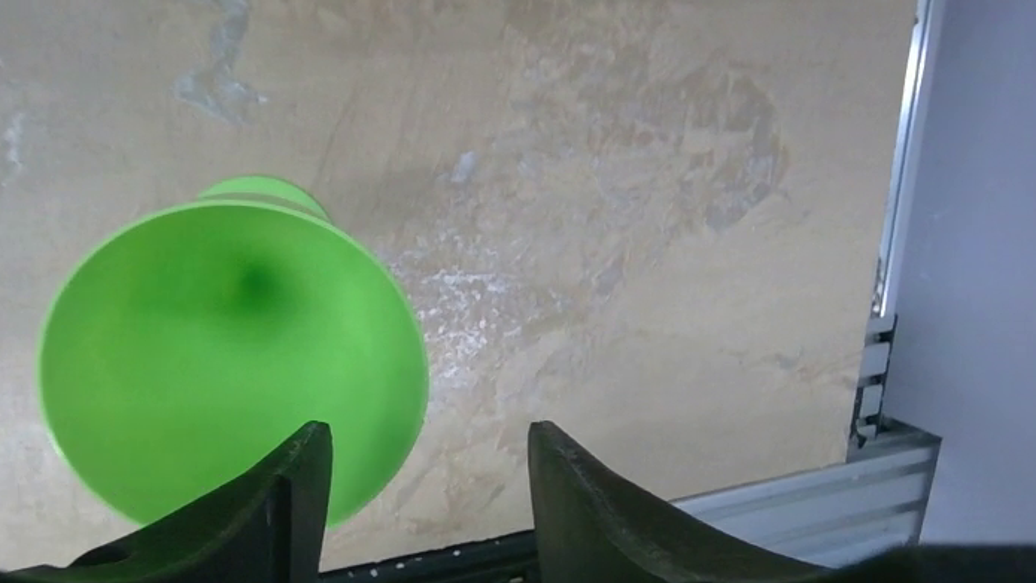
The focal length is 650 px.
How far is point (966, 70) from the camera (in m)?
0.36
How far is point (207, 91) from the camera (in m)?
0.27
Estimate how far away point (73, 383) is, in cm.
13.8
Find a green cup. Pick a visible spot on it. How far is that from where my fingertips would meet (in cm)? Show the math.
Where the fingertips would meet: at (429, 435), depth ≈ 15.0 cm
Green cup: at (233, 331), depth ≈ 16.8 cm
Forward = object depth − fingertip depth = 16.8 − 15.0 = 1.8 cm
Right of the fingertips ≈ -5.1 cm
Down from the fingertips ≈ -2.5 cm
Distance = √(forward² + right² + down²) = √(1.8² + (-5.1)² + (-2.5)²) = 6.0 cm
